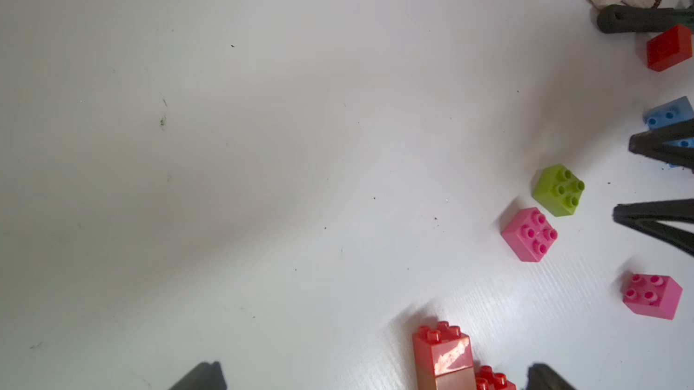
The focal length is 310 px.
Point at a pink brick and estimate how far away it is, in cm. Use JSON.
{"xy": [528, 233], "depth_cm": 25.8}
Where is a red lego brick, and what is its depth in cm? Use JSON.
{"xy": [668, 49], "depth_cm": 34.1}
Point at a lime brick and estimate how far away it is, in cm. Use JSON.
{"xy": [559, 187], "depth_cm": 26.9}
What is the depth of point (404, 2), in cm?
27.6
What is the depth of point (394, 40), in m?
0.267
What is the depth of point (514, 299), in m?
0.268
